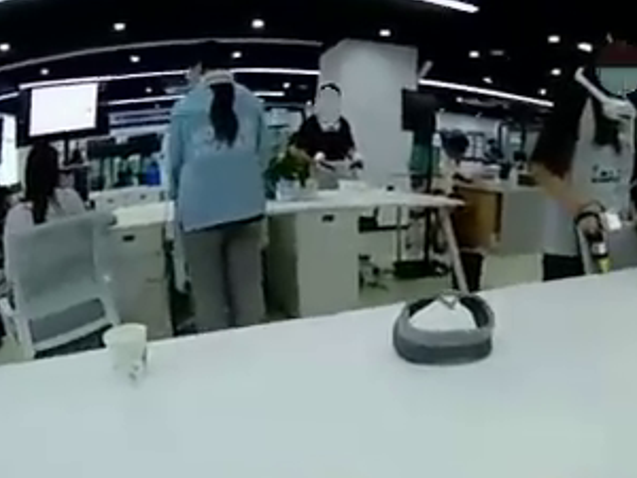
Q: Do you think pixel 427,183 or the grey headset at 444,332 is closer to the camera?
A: The grey headset at 444,332.
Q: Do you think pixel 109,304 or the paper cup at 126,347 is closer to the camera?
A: The paper cup at 126,347.
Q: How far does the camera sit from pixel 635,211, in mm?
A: 1282 millimeters.
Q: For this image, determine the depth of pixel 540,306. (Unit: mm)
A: 904 millimeters.
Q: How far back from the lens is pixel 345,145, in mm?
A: 3986 millimeters.
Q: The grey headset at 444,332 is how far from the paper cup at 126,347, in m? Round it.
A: 0.51 meters.
